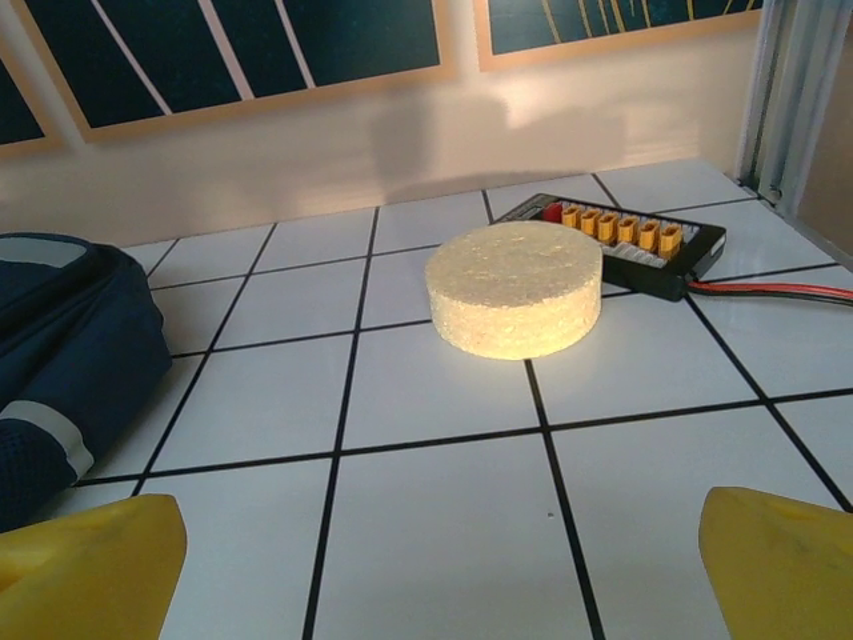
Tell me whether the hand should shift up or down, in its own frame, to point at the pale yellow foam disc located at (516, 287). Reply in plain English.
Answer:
In the end effector's frame, the vertical direction toward the pale yellow foam disc located at (516, 287) is down.
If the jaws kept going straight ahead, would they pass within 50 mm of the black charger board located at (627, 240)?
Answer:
no
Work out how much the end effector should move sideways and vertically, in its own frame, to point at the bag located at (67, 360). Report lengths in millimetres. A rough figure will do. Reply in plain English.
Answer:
The sideways and vertical offset from the gripper's axis to the bag located at (67, 360) is 183 mm left and 60 mm down.
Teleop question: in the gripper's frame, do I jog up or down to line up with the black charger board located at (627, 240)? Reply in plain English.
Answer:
To aim directly at the black charger board located at (627, 240), the end effector must shift, in its own frame, down.
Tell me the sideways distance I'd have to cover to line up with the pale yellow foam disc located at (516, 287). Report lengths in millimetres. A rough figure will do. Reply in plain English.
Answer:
For the fingers to line up with the pale yellow foam disc located at (516, 287), the hand should shift 46 mm right.
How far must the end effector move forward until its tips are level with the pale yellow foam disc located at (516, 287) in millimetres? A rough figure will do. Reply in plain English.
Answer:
In the gripper's forward direction, the gap from the tips to the pale yellow foam disc located at (516, 287) measures 194 mm.
